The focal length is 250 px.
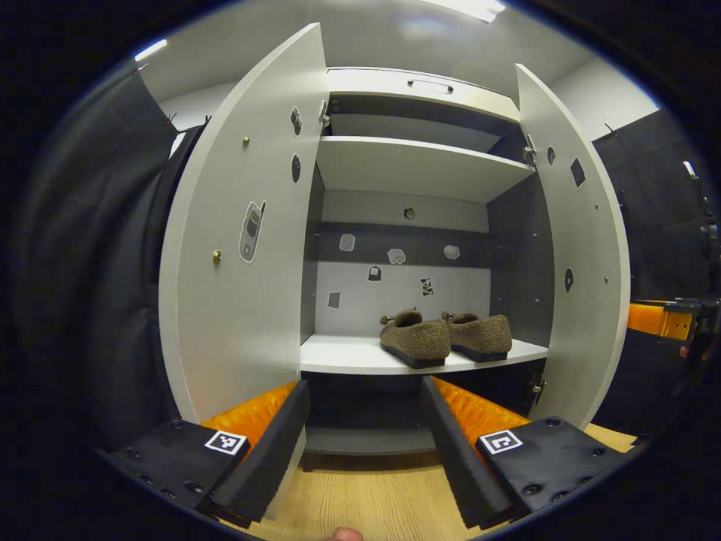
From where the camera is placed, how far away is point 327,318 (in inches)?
25.61

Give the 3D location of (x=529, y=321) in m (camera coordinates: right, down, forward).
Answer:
(0.410, 0.140, 0.466)

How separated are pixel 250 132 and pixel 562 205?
54.2 centimetres

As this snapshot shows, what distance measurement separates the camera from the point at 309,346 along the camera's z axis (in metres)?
0.483

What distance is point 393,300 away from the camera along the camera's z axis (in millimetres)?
656

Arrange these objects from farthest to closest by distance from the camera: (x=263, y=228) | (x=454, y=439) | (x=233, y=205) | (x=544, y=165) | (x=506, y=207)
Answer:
1. (x=506, y=207)
2. (x=544, y=165)
3. (x=263, y=228)
4. (x=233, y=205)
5. (x=454, y=439)

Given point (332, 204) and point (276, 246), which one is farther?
point (332, 204)

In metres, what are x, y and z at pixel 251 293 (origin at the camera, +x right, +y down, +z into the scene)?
(-0.095, 0.023, 0.196)

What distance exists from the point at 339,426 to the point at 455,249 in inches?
24.67

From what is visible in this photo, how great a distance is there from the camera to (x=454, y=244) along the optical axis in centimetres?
66.2

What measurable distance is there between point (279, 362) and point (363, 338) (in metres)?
0.365

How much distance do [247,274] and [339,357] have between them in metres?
0.298

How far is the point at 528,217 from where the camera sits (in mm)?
483

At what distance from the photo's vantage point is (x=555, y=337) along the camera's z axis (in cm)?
35.8

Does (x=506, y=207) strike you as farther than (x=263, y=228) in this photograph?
Yes

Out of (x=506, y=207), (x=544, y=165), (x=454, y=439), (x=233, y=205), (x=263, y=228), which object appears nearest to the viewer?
(x=454, y=439)

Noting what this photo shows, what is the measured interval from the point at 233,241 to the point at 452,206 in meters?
0.655

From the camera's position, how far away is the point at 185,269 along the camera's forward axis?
0.106 meters

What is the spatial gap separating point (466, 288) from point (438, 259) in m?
0.133

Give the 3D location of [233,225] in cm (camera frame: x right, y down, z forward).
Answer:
(-9.4, -3.8, 15.8)

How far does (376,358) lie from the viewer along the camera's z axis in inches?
16.56

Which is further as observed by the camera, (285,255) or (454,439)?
(285,255)

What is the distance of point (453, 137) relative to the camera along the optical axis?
22.22 inches
